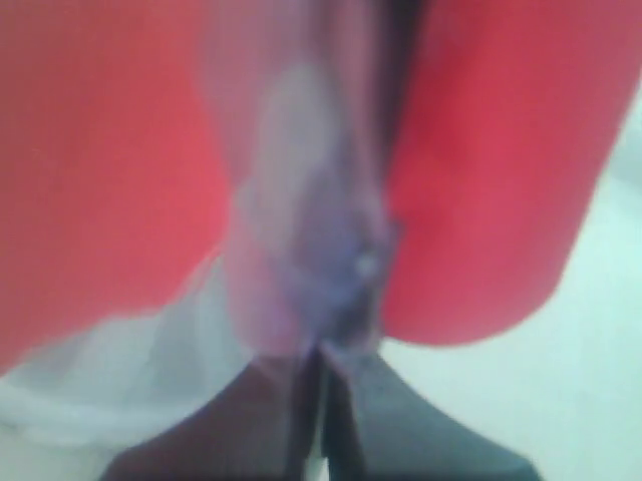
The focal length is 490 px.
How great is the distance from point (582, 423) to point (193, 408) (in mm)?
209

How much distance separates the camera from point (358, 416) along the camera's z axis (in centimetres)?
6.8

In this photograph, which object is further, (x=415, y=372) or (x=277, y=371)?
(x=415, y=372)

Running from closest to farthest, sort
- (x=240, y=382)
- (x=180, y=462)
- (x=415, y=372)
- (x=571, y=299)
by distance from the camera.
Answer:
1. (x=180, y=462)
2. (x=240, y=382)
3. (x=415, y=372)
4. (x=571, y=299)

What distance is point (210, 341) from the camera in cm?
24.1

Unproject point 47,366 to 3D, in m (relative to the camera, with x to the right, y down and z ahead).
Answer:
(-0.115, 0.063, 0.212)

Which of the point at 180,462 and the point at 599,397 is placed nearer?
the point at 180,462

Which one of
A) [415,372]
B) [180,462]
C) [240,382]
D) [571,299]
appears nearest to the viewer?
[180,462]

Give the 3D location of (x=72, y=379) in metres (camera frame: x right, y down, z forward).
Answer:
(-0.104, 0.068, 0.211)

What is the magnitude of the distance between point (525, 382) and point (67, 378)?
0.765 ft

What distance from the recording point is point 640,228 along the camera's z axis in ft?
1.27

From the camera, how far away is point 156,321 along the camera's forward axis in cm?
24.0

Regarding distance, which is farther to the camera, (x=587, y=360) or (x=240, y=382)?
(x=587, y=360)

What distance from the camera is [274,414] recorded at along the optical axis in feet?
0.22

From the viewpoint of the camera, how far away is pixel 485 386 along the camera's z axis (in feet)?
0.89

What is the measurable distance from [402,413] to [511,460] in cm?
1.7

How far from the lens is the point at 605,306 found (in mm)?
330

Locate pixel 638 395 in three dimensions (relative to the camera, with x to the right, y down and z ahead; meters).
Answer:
(0.189, 0.105, 0.294)

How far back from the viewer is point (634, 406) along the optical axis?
11.37 inches

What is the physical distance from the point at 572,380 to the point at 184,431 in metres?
0.29

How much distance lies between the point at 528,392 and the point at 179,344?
0.19 metres

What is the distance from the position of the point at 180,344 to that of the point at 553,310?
0.23m

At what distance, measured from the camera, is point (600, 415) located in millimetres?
279
